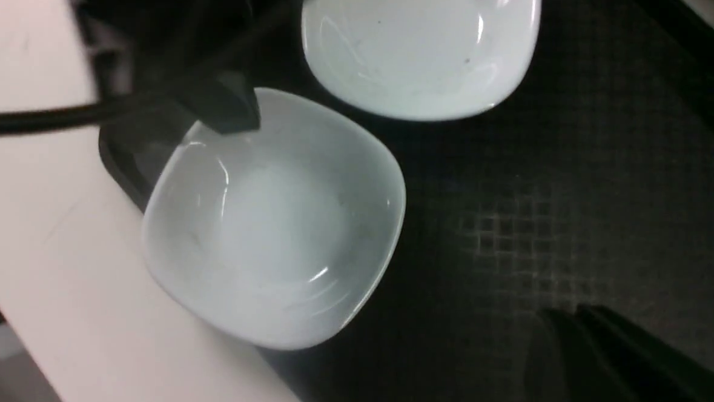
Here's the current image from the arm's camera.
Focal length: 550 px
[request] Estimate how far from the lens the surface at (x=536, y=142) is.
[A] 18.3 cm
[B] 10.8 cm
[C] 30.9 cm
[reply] C
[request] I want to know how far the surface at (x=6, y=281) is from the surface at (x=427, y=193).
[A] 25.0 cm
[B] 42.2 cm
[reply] A
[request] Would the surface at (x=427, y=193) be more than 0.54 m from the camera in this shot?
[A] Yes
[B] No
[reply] B
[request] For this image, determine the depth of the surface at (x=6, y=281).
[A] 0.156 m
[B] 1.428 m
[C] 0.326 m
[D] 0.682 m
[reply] C
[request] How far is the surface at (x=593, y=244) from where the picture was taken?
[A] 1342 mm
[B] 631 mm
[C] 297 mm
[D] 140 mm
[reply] C
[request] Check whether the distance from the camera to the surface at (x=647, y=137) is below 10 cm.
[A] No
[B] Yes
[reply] A
